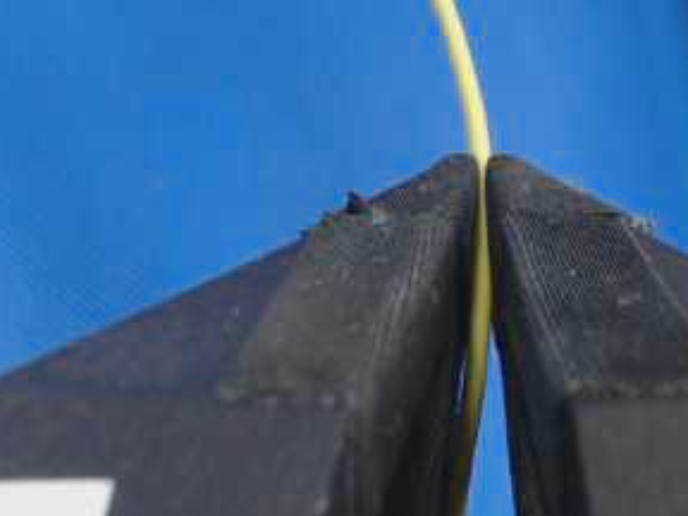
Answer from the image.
Note to self: check how much farther pixel (259, 295) is from the camera than pixel (189, 404). Answer: roughly 0.025 meters
farther from camera: pixel (285, 158) than pixel (80, 376)? Yes or no? Answer: yes
Find the distance between pixel (682, 419) and pixel (259, 295). Answer: roughly 0.036 meters
In three-dimensional space, how far apart are pixel (197, 60) and pixel (80, 376)? Answer: roughly 0.204 meters
Which lies at a shorter distance from the camera: pixel (682, 419) or pixel (197, 60)? Answer: pixel (682, 419)
